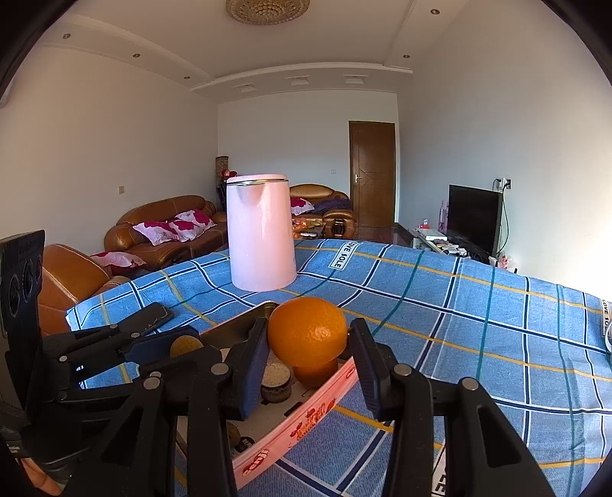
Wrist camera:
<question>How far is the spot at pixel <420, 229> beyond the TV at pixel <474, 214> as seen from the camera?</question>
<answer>0.8 meters</answer>
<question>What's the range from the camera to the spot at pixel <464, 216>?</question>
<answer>1.6 meters</answer>
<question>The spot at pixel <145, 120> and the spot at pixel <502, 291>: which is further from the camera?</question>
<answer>The spot at pixel <145, 120></answer>
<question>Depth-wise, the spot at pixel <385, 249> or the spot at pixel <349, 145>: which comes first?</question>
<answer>The spot at pixel <385, 249></answer>
